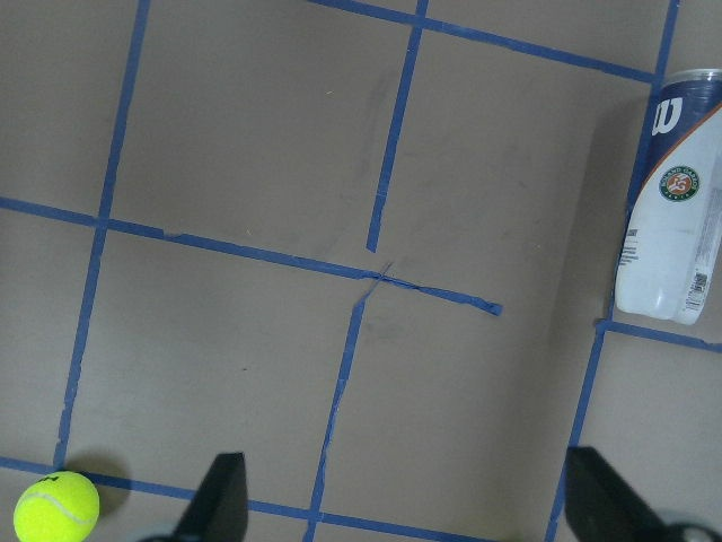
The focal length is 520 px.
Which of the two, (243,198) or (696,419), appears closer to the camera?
(243,198)

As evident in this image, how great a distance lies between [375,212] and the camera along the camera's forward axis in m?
0.489

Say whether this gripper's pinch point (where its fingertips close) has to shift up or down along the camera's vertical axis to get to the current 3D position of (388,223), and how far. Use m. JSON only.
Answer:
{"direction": "up", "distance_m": 0.104}

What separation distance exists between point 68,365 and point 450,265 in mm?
367

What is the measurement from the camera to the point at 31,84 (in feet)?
1.510

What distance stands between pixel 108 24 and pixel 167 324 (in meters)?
0.272

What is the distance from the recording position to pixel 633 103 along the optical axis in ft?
1.637

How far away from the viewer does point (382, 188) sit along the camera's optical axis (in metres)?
0.488

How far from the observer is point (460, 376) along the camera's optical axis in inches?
19.94

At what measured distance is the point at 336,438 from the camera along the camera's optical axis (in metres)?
0.503

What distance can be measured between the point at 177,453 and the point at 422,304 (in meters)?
0.271

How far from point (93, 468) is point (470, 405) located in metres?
0.363

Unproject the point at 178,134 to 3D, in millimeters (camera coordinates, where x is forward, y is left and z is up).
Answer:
(472, 166, 124)

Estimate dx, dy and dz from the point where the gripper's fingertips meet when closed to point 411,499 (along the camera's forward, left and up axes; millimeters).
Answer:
(352, -36, -164)

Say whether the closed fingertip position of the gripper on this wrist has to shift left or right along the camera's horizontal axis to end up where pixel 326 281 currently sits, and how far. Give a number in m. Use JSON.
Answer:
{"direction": "left", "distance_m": 0.046}

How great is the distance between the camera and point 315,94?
18.80 inches

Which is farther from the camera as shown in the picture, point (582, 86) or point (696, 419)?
point (696, 419)

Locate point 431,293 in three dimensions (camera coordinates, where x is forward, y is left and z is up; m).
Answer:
(0.498, -0.066, -0.019)

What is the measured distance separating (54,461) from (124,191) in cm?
26.0

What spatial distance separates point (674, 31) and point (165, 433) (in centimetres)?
61.4

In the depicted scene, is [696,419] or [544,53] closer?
[544,53]

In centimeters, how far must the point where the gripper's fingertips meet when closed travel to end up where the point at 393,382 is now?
34.6

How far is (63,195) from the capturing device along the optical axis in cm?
47.0

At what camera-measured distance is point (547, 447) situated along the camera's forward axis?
518 millimetres

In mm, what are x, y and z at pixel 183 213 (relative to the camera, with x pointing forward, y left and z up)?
(478, 163, 54)
